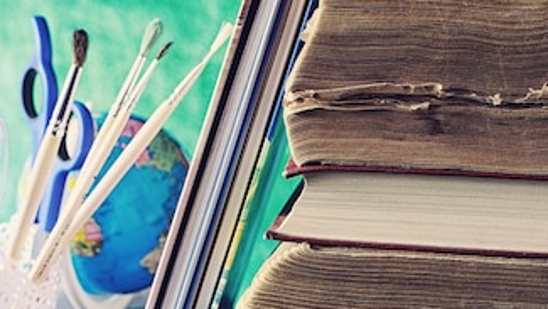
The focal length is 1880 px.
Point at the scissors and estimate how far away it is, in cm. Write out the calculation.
Location: (42, 117)
Endpoints: (39, 16), (54, 225)
Size in the image = √((54 − 39)² + (225 − 16)²) = 210 px
True size ≈ 10.2 cm
Depth = focal length × true size ÷ size in the image = 1880 × 10.2 ÷ 210 = 91.3 cm
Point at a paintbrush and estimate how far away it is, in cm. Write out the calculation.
Location: (118, 168)
Endpoints: (31, 276), (230, 26)
Size in the image = √((230 − 31)² + (276 − 26)²) = 320 px
True size ≈ 14.3 cm
Depth = focal length × true size ÷ size in the image = 1880 × 14.3 ÷ 320 = 84.0 cm
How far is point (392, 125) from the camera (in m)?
0.697
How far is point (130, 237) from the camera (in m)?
1.048
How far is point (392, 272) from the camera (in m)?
0.704
